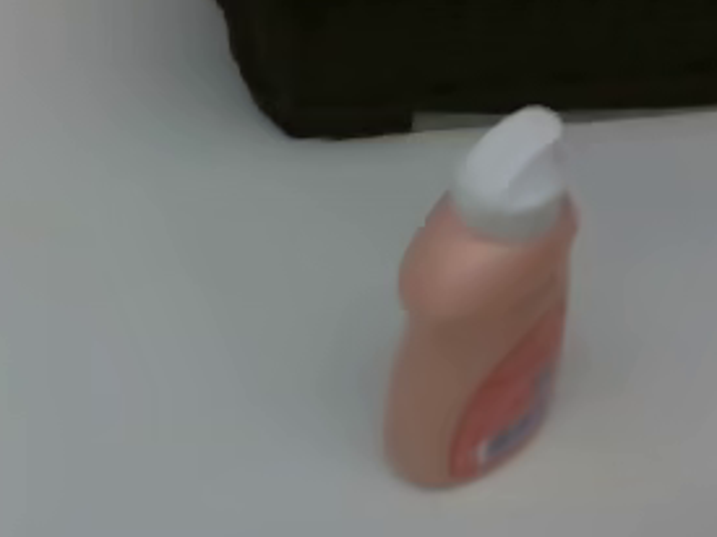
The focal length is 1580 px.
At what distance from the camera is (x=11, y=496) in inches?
17.73

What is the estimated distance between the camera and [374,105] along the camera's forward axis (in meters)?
0.541

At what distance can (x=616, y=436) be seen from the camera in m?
0.472

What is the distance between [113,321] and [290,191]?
81 millimetres

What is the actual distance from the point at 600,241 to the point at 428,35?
0.088m

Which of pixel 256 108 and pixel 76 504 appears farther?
pixel 256 108

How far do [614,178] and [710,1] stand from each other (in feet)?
0.228

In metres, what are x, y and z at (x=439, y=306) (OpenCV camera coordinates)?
(0.021, 0.010, 0.411)

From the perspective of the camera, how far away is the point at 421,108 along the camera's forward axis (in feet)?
1.783

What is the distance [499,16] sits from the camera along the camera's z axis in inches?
20.04

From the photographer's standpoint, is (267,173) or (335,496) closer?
(335,496)

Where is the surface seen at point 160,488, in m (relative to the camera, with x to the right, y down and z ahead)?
(-0.057, 0.064, 0.454)

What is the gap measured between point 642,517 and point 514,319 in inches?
2.97

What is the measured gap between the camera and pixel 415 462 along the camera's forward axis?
1.475 feet

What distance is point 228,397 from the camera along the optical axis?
47.8cm

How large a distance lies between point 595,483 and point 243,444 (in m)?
0.103

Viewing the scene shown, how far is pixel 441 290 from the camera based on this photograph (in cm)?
40.7

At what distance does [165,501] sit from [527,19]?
0.192 meters

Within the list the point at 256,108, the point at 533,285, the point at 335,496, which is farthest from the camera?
the point at 256,108

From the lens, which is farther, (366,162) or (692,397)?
(366,162)

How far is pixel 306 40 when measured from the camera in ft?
1.686

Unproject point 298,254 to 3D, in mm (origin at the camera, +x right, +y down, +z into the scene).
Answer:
(-20, -5, 519)

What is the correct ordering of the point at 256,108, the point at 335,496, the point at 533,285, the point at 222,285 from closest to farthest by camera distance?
the point at 533,285, the point at 335,496, the point at 222,285, the point at 256,108
